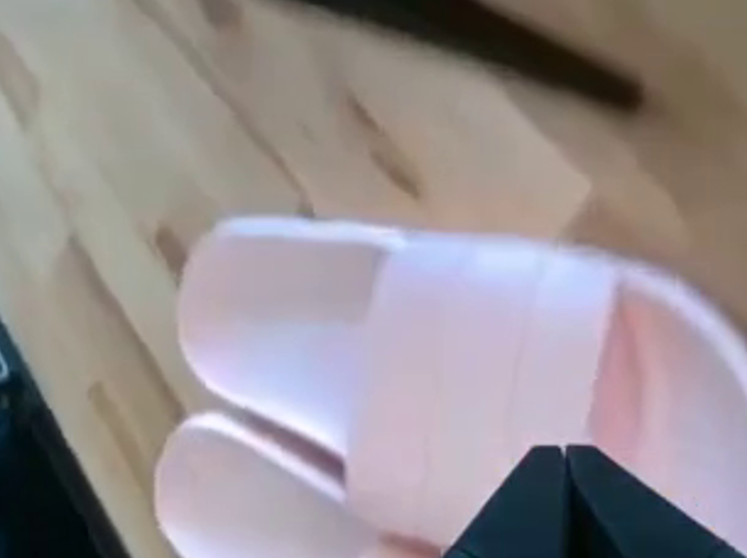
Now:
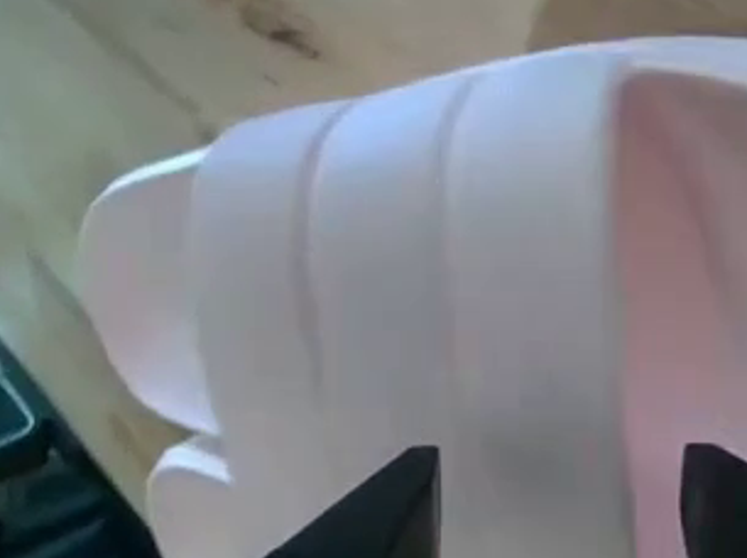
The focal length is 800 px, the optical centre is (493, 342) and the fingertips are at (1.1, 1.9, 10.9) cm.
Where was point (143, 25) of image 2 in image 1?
[281, 125]
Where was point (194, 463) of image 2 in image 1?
[226, 428]
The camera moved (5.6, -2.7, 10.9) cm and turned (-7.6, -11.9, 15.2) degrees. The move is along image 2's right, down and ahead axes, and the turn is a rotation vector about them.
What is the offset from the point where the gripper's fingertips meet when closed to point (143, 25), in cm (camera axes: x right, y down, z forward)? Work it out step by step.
Match in image 1: (281, 125)
Lens distortion: small
Corrected for the turn = (281, 125) rotated by (7.6, 11.9, -15.2) degrees = (382, 61)
Parallax in x = 382 - 143 = 239 px
Pixels from centre = 382 - 493 = -111 px
Depth = (focal length × move right - pixels from centre × move ahead) / parallax = (800 × 5.6 - (-111) × 10.9) / 239 = (4480 - (-1209.9)) / 239 = 5689.9 / 239 = 23.8 cm
Right of the camera = (x - centre x) × depth / focal length = (143 - 493) × 23.8 / 800 = -10.4 cm
Down from the camera = (y - centre y) × depth / focal length = (25 - 342) × 23.8 / 800 = -9.4 cm
From the fingertips = (right, down, depth) - fingertips = (-10.4, -9.4, 23.8) - (1.1, 1.9, 10.9) = (-11.5, -11.3, 12.9) cm
Is that point where the fingertips would close? no
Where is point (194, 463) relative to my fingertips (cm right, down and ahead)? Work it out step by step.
Match in image 1: (226, 428)
Lens distortion: small
Corrected for the turn = (226, 428) rotated by (7.6, 11.9, -15.2) degrees = (417, 363)
Parallax in x = 417 - 194 = 223 px
Pixels from centre = 417 - 493 = -76 px
Depth = (focal length × move right - pixels from centre × move ahead) / parallax = (800 × 5.6 - (-76) × 10.9) / 223 = (4480 - (-828.4)) / 223 = 5308.4 / 223 = 23.8 cm
Right of the camera = (x - centre x) × depth / focal length = (194 - 493) × 23.8 / 800 = -8.9 cm
Down from the camera = (y - centre y) × depth / focal length = (463 - 342) × 23.8 / 800 = 3.6 cm
From the fingertips = (right, down, depth) - fingertips = (-8.9, 3.6, 23.8) - (1.1, 1.9, 10.9) = (-10.0, 1.7, 12.9) cm
Is that point where the fingertips would close? no
